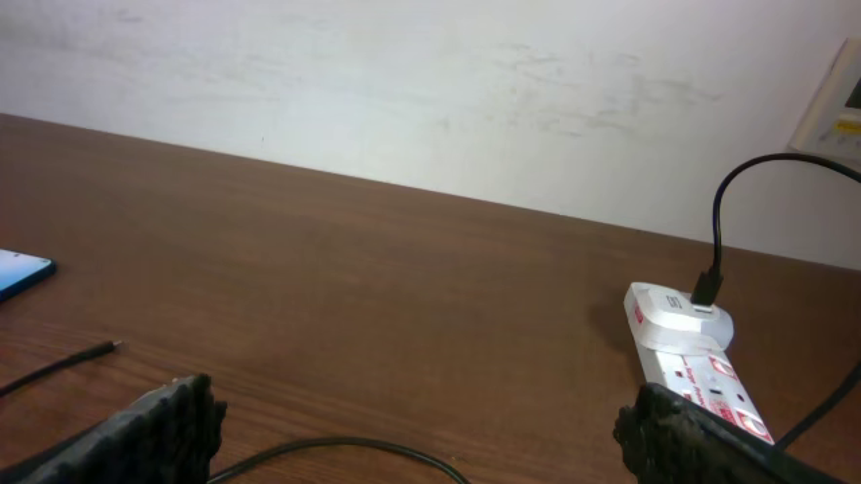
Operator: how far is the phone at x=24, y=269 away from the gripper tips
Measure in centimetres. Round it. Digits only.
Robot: 44
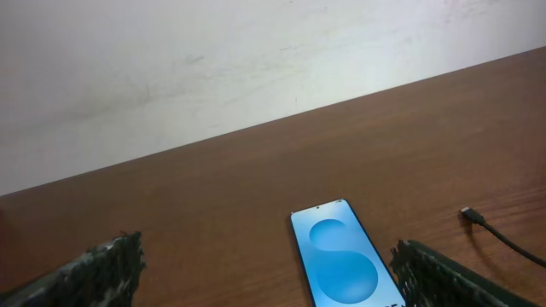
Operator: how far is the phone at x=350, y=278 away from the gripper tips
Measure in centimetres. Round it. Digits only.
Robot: 20
